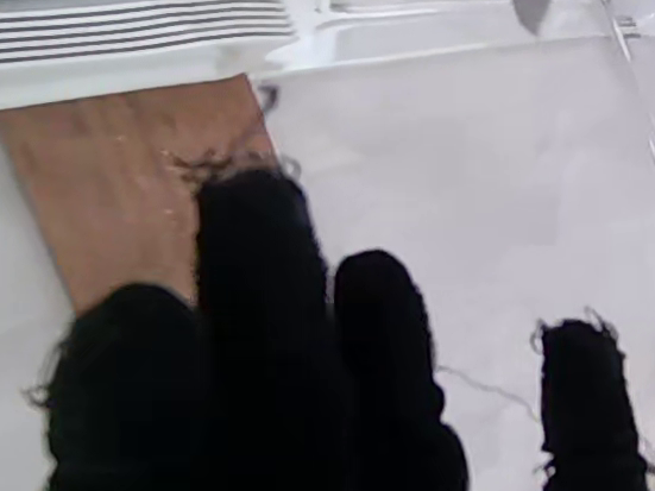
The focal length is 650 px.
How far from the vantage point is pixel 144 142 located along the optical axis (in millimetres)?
493

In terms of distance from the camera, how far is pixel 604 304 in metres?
0.683

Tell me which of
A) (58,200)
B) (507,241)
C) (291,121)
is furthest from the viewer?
(507,241)

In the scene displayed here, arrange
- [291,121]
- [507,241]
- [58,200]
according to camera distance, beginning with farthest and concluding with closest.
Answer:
1. [507,241]
2. [291,121]
3. [58,200]

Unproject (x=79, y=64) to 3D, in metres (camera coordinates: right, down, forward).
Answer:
(-0.155, -0.117, 0.466)

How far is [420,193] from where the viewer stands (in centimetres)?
59.3

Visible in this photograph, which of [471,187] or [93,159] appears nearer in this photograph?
[93,159]

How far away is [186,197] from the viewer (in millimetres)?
502

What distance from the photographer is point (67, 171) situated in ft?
1.542

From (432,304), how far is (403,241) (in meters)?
0.063

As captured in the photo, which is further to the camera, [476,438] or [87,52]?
[476,438]

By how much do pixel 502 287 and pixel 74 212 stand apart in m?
0.368

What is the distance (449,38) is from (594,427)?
54.5cm

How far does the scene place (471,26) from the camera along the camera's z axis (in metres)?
0.616

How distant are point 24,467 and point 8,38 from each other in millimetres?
264

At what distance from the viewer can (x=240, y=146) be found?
1.720 ft

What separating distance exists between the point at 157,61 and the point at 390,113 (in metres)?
0.200

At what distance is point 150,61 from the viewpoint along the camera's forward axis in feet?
1.593

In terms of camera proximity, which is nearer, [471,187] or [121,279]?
[121,279]

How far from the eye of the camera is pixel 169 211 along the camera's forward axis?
1.623 ft

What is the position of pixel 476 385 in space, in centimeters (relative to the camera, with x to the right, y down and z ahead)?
(13.8, 13.1, 58.8)

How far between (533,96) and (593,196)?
0.449 feet

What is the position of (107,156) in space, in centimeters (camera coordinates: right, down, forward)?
(-14.2, -6.0, 48.2)
